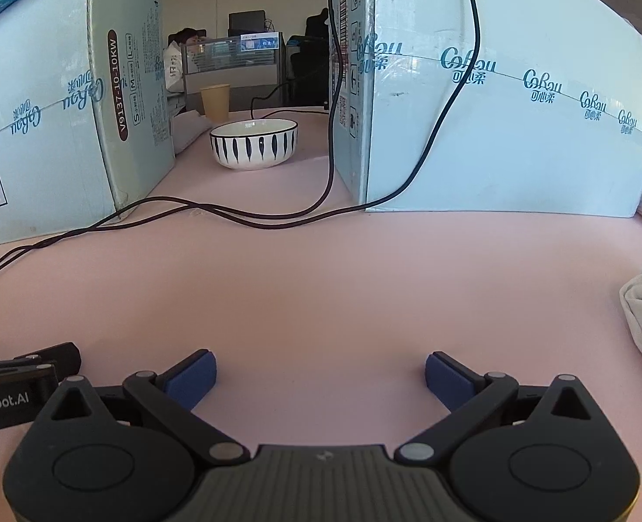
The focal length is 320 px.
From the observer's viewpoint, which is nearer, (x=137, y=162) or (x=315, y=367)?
(x=315, y=367)

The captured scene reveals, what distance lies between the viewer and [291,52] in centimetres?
278.9

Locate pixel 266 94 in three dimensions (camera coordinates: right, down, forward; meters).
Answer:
(-0.355, -1.093, 1.921)

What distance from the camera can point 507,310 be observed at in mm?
180

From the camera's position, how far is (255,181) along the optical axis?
0.347 m

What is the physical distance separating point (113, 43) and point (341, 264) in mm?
296

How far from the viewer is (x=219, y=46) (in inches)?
66.98

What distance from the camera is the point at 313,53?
8.893 ft

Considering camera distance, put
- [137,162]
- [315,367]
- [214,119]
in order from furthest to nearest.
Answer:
[214,119] > [137,162] > [315,367]

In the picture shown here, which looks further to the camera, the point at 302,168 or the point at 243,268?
the point at 302,168

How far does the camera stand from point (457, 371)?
0.104m

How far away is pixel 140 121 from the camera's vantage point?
294 millimetres

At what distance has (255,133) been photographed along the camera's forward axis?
412 mm

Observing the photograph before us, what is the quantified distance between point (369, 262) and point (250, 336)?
0.319ft

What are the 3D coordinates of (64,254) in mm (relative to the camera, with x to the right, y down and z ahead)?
(-240, -9, 236)

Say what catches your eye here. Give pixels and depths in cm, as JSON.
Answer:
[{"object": "striped white bowl", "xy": [254, 143], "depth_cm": 34.6}]

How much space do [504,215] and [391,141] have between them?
14.6 cm

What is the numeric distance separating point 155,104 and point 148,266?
0.783 feet
